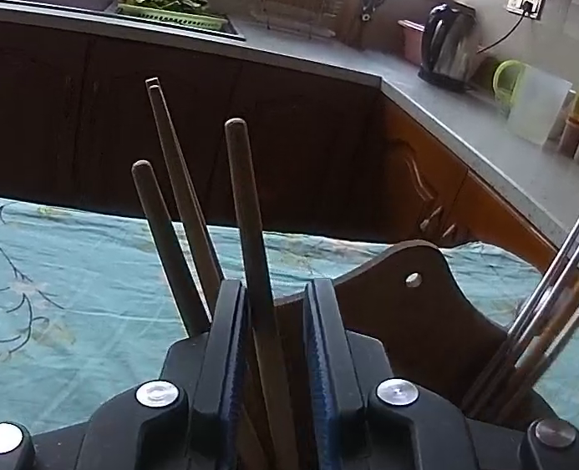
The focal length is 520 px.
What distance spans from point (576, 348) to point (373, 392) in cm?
42.0

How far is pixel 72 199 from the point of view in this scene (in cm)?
110.4

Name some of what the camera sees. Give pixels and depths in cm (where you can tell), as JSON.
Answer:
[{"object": "kettle", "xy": [445, 48], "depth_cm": 127.9}, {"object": "brown wooden chopstick", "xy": [254, 243]}, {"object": "metal chopsticks", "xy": [551, 287]}]

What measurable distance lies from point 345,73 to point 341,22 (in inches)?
18.44

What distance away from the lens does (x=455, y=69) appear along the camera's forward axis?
1.30 meters

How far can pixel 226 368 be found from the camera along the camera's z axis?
0.09 m

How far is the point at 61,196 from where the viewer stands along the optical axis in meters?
1.09

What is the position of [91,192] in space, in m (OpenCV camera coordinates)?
(-0.430, -0.084, 1.098)

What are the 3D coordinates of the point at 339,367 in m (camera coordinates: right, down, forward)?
(0.009, 0.023, 0.088)

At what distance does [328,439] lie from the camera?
77 millimetres

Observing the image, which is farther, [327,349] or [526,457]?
[327,349]

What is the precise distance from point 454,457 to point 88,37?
1.04 meters

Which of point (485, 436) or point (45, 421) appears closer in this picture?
point (485, 436)

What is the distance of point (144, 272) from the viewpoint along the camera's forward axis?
1.241 ft

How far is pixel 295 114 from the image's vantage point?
1.04m

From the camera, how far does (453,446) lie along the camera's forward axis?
6.9 centimetres

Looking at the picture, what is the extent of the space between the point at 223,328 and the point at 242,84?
96.0cm

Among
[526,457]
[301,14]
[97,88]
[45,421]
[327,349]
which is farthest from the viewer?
[301,14]
